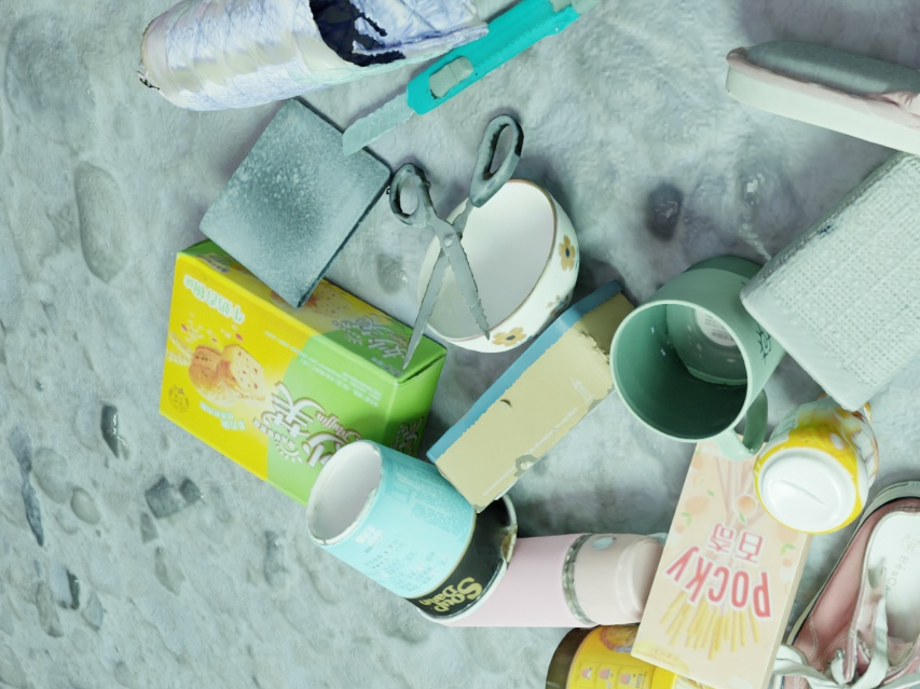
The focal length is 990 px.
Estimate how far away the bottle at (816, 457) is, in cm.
57.2
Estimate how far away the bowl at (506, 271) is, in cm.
63.8
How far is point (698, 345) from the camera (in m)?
0.540
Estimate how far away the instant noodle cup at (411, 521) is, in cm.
70.2
